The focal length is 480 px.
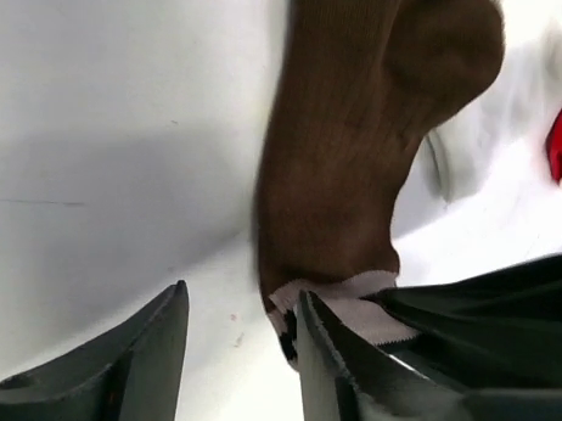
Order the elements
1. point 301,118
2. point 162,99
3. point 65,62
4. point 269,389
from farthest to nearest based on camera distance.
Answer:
point 269,389
point 301,118
point 162,99
point 65,62

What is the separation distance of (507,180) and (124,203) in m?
0.265

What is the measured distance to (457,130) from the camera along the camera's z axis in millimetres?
234

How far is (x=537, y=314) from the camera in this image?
16.5 cm

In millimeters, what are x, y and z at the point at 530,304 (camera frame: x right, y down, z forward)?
(88, 33, 168)

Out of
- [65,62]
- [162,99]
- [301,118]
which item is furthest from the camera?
[301,118]

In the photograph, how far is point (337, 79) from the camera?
0.168m

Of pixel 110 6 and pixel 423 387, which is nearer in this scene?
pixel 423 387

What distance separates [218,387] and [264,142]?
0.359ft

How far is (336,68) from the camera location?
166 mm

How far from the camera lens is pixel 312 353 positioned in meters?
0.110

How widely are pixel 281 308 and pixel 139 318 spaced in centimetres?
7.5

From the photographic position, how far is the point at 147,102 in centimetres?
13.5

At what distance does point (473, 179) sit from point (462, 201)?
0.122 ft

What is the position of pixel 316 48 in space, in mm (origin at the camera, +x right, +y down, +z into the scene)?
(11, -52, 157)

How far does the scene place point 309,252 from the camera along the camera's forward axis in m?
0.187

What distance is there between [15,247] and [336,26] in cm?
11.7

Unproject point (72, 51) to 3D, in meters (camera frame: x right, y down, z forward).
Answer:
(-0.051, -0.039, 0.117)

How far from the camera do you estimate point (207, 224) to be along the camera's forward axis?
0.166 metres

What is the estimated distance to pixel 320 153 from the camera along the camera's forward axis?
17.9 centimetres

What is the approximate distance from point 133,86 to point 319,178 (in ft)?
0.260

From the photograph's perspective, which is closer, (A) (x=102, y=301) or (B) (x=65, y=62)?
(B) (x=65, y=62)

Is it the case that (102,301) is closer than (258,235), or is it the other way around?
(102,301)
